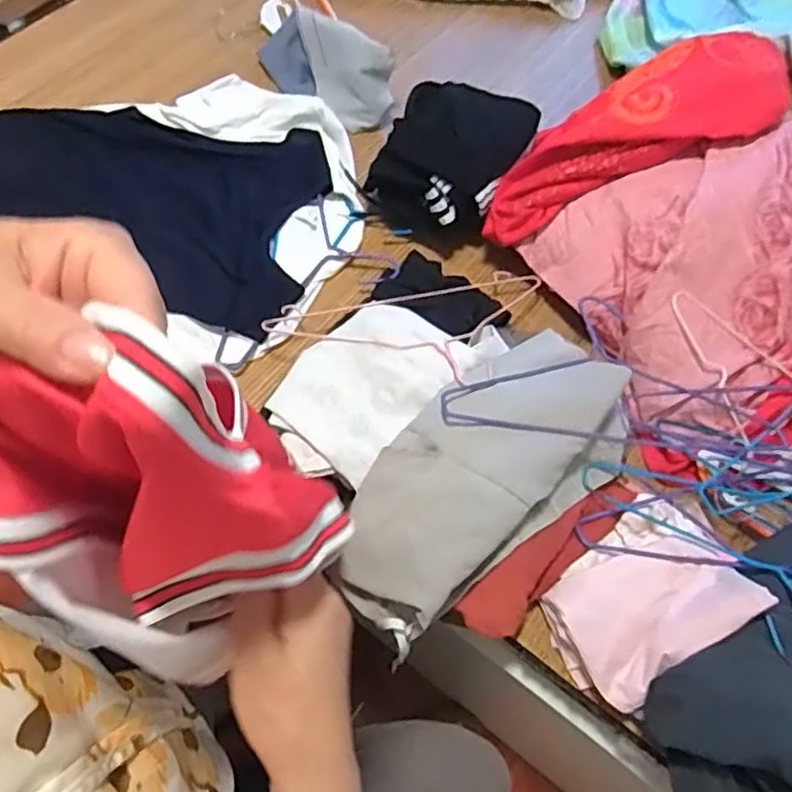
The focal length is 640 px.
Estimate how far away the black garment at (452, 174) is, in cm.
88.8
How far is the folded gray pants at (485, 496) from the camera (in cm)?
66.0
